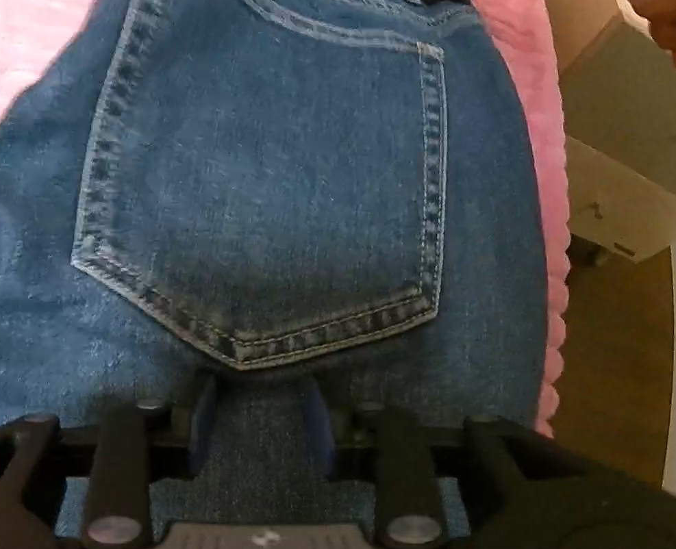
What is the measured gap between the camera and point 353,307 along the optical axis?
14.7 centimetres

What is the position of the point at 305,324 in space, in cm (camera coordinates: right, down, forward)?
(-0.9, 1.4, 14.2)

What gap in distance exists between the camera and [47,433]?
8.1cm

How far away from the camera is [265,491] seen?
5.08 inches

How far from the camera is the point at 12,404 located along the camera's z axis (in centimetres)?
11.3

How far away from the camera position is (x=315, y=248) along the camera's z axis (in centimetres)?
14.8

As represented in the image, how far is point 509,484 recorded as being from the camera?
74 mm

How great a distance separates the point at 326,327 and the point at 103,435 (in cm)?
7.4

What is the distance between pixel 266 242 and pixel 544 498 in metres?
0.102

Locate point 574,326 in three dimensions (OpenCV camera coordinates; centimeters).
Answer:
(43.5, 9.2, 86.0)

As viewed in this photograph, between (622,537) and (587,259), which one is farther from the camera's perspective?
(587,259)

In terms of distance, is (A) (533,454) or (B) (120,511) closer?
(B) (120,511)

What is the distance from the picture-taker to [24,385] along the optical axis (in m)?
0.115

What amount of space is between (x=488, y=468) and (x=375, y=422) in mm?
27

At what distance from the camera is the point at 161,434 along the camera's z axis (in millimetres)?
93

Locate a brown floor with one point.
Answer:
[611, 369]

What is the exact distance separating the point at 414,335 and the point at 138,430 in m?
0.089

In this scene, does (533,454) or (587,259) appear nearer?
(533,454)
